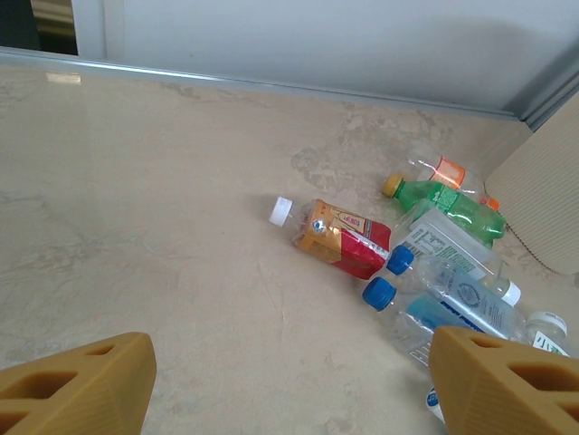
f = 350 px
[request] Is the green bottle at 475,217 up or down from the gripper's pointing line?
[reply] Down
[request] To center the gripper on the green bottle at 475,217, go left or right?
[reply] Right
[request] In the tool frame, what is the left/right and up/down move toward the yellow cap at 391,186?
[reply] 14.1 centimeters to the right, then 10.5 centimeters down
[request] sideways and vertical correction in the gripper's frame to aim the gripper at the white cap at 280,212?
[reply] 0.8 centimeters to the left, then 8.9 centimeters down
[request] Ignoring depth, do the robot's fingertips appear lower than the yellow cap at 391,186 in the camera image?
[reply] Yes
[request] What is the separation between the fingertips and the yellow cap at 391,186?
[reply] Around 42.2 centimeters
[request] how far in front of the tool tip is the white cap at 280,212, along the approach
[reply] Around 26.7 centimeters
